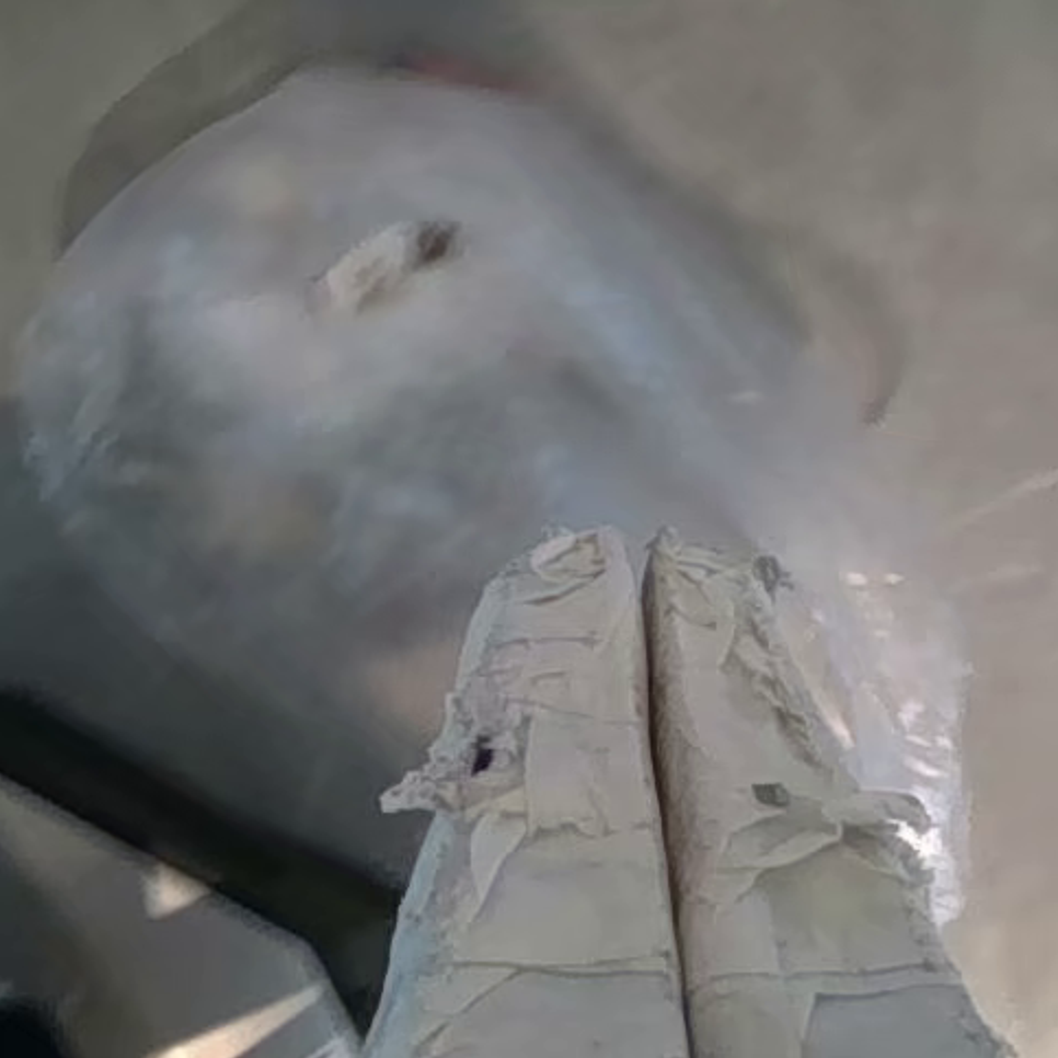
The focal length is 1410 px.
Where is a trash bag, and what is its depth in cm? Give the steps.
Location: (412, 349)
Edges: (29, 439), (913, 512)
Size in pixels = sqrt((913 - 29)**2 + (512 - 439)**2) = 887 px
Actual size ~ 44.2 cm
Depth = focal length * actual size / size in pixels = 1410 * 44.2 / 887 = 70.3 cm
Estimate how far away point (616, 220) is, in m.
0.669
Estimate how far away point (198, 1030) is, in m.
0.499
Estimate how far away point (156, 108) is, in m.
0.667
